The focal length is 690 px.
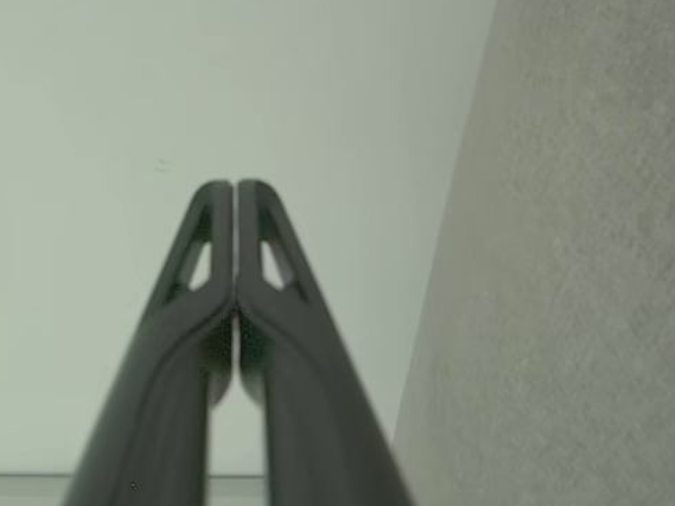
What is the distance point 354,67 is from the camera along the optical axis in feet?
2.13

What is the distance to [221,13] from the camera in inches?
23.44

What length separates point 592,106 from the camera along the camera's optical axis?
277mm

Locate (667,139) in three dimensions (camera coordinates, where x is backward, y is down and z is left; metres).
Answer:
(-0.232, -0.038, -0.105)

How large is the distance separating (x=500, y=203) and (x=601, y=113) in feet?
0.39

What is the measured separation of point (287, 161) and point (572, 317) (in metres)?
0.46

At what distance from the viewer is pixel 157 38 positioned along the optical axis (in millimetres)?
606

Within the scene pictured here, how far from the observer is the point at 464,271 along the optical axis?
1.487ft

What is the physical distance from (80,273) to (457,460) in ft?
1.50

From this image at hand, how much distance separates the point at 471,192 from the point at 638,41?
20.1 cm

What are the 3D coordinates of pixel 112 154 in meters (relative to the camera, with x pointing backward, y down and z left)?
(-0.682, -0.104, 0.238)

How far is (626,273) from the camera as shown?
0.26 m

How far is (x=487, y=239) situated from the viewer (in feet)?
1.33

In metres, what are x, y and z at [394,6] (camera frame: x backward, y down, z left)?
(-0.611, -0.228, -0.052)

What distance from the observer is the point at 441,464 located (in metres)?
0.51

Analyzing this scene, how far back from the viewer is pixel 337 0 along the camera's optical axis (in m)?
0.60

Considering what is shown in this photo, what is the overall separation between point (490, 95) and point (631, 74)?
5.99 inches
